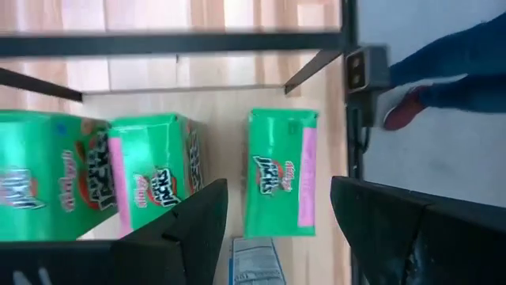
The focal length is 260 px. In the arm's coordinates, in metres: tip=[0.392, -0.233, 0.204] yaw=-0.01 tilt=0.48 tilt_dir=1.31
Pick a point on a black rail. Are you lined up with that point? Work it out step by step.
Black rail: pixel (175, 43)
Going straight down, the gripper lands at: (264, 185)
Error right in the image: about -0.046 m
Error up in the image: about 0.065 m
Image right, in the arm's axes = (cos(yaw), sin(yaw)) = (cos(-0.01), sin(-0.01)) = (1.000, -0.010)
Image up, in the arm's axes = (-sin(yaw), cos(yaw)) = (0.010, 1.000)
Move = error right * image right + error up * image up = -0.046 * (1.000, -0.010) + 0.065 * (0.010, 1.000) = (-0.045, 0.065) m
Goal = tip + move = (0.392, -0.233) + (-0.045, 0.065) = (0.347, -0.168) m
Length of the move = sqrt((-0.045)^2 + 0.065^2) = 0.079 m
Lined up (within 0.02 m)? 0.079 >= 0.02, so no
